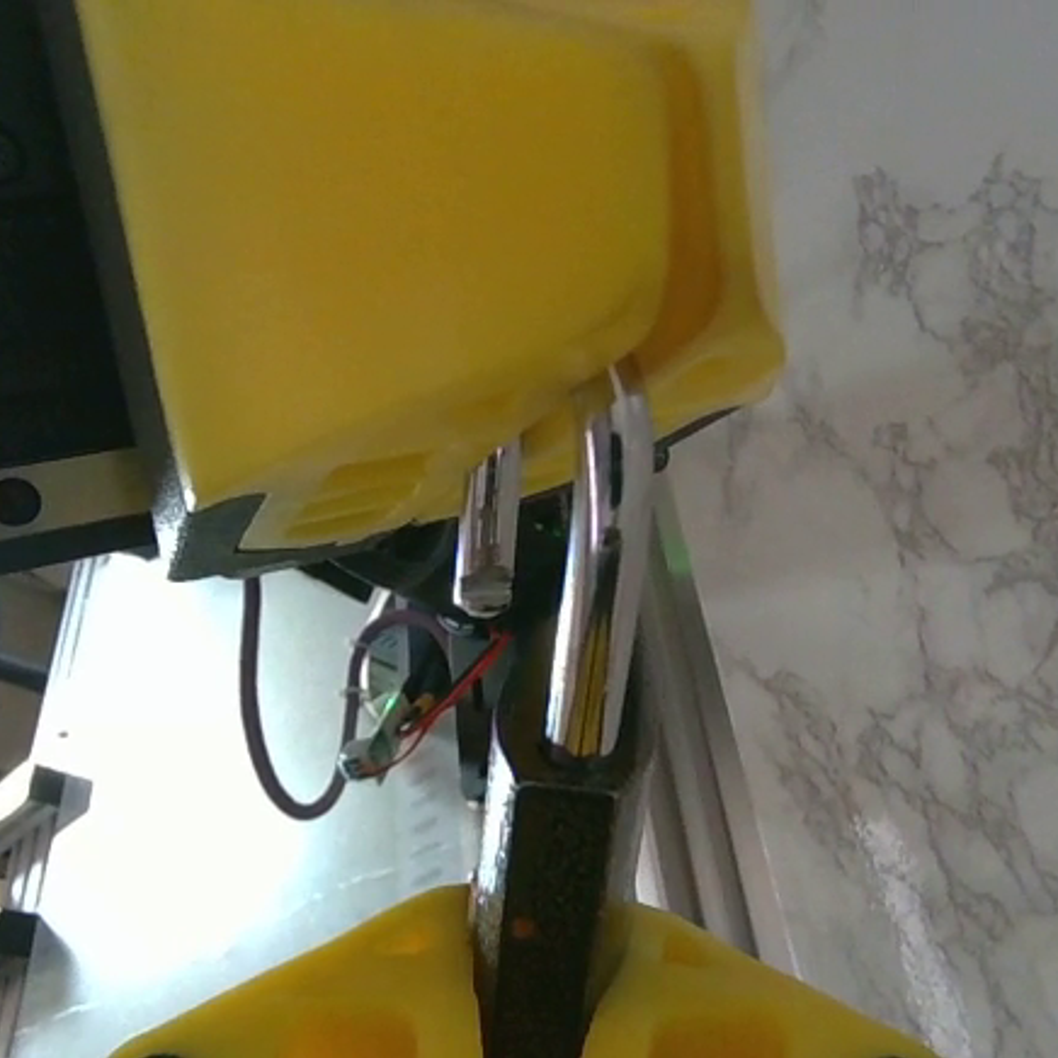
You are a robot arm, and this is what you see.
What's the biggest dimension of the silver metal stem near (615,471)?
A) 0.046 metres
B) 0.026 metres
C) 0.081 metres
B) 0.026 metres
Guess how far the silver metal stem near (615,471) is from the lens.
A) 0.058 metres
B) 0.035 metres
A) 0.058 metres
